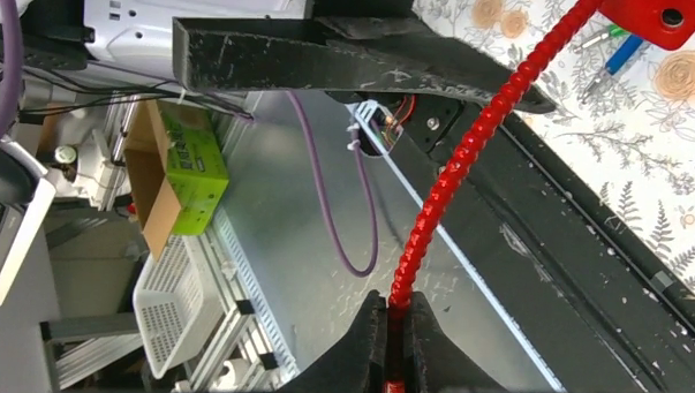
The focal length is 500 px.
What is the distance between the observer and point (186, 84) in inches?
6.41

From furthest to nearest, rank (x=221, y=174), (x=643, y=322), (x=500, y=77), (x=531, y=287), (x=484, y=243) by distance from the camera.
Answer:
(x=221, y=174)
(x=484, y=243)
(x=531, y=287)
(x=643, y=322)
(x=500, y=77)

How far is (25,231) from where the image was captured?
0.710 meters

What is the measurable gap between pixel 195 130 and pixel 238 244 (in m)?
0.222

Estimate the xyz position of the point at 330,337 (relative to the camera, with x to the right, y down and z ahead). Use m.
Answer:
(-0.023, 0.196, 0.689)

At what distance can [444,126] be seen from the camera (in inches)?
21.91

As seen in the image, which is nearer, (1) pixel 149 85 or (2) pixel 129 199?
(1) pixel 149 85

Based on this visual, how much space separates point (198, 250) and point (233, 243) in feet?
0.448

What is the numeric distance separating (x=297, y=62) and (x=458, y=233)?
39.8 cm

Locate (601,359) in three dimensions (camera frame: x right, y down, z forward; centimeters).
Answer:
(22.2, 14.2, 40.7)

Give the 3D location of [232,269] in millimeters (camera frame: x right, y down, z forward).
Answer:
(-202, 130, 903)

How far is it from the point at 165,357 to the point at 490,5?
98.4 centimetres

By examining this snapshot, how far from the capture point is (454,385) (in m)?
0.075

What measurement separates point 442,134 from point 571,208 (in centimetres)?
17.3

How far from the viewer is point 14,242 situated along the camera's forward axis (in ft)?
2.413

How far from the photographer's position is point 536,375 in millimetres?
453

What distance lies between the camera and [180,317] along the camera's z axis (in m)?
1.289

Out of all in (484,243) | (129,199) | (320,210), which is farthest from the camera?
(129,199)

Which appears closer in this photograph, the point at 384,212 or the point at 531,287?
the point at 531,287

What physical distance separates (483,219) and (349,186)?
0.221 metres

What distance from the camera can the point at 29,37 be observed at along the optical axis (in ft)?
1.443

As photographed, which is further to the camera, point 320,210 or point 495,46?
point 320,210

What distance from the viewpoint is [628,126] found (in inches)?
16.11
